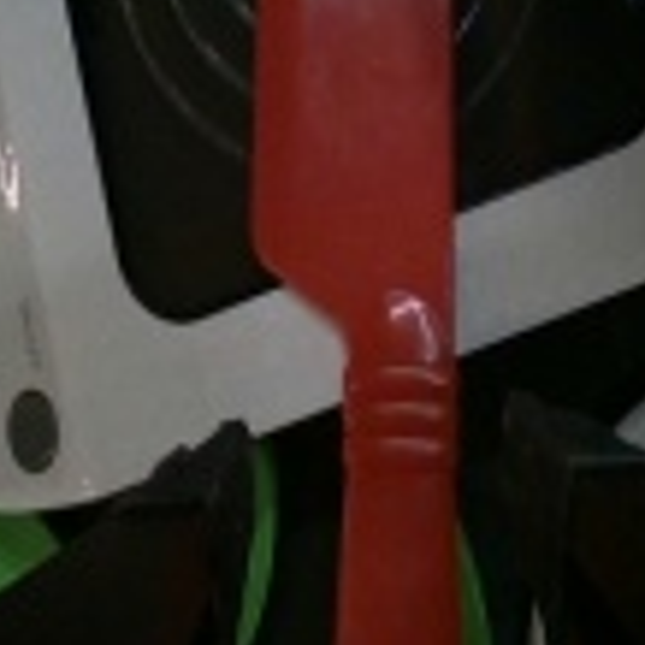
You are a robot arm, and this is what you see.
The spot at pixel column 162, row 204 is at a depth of 20.0 cm.
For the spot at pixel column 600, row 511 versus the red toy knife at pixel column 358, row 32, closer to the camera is the spot at pixel column 600, row 511.
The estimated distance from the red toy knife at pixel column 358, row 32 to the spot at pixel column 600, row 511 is 9.9 cm.
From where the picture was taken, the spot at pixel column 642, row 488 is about 10.8 cm away.
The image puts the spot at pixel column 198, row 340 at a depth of 19.4 cm.
